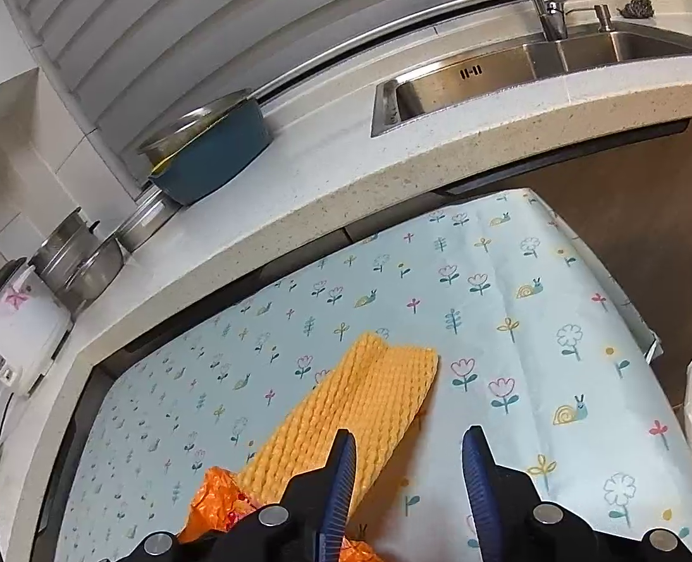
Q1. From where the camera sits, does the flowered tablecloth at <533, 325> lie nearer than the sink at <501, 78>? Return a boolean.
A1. true

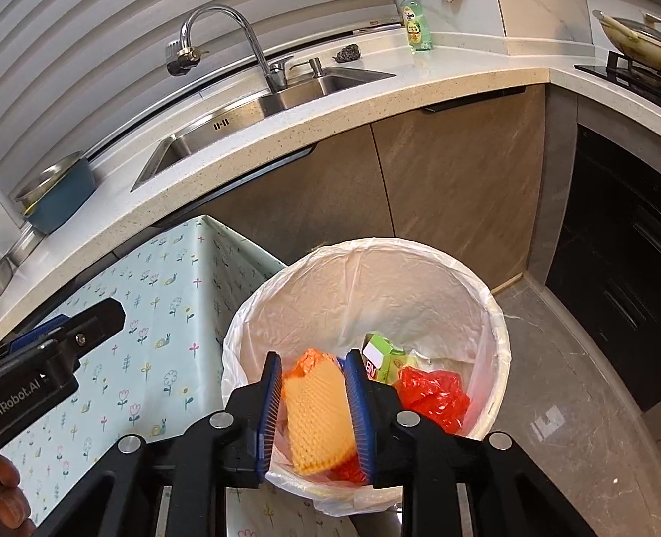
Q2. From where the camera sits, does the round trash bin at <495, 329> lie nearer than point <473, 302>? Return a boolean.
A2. true

